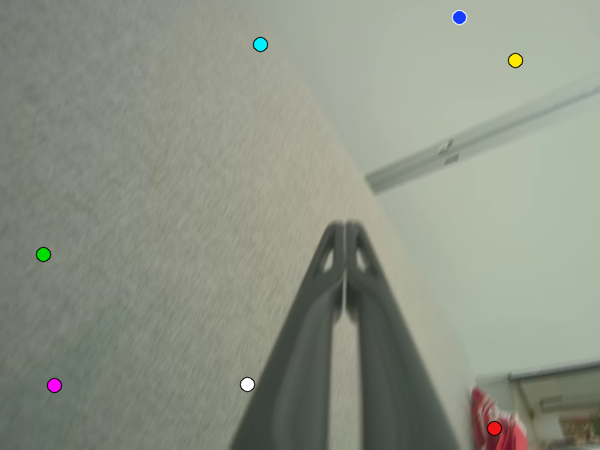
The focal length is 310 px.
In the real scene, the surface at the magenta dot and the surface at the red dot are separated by 54.2 cm, point to point.
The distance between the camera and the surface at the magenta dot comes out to 11.5 cm.
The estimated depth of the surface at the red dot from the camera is 41.7 cm.
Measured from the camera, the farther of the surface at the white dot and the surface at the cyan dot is the surface at the cyan dot.
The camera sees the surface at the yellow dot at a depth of 52.7 cm.
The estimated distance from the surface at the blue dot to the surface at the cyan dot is 44.2 cm.
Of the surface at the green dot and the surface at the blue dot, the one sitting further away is the surface at the blue dot.
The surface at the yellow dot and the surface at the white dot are 70.4 cm apart.
